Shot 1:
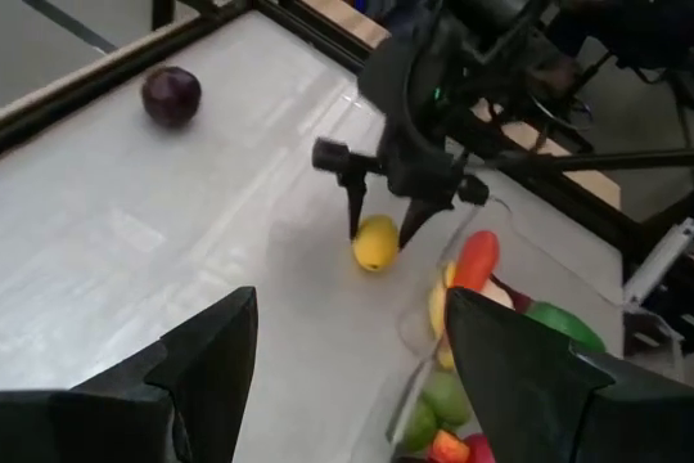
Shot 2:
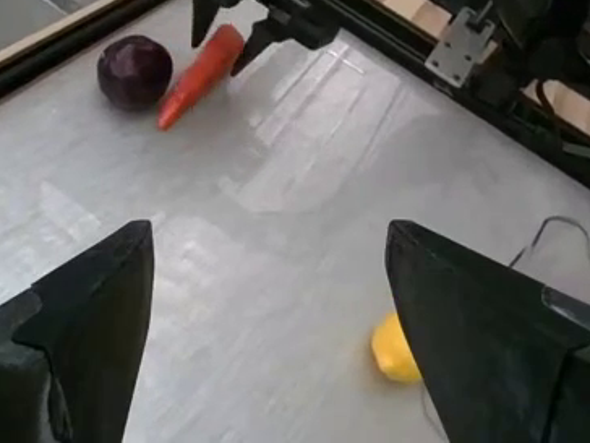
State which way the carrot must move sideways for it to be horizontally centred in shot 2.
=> Right
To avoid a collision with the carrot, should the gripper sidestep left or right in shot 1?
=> Left
